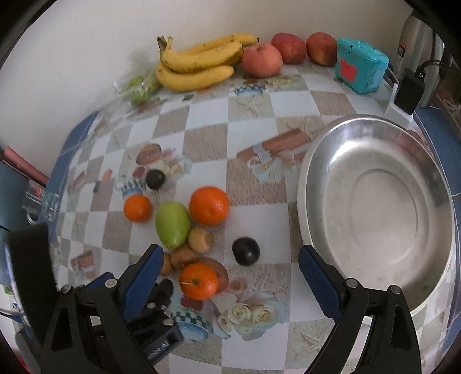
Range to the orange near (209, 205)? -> 6 inches.
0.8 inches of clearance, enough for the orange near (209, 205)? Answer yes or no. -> No.
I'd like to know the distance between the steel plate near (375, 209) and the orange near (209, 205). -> 7 inches.
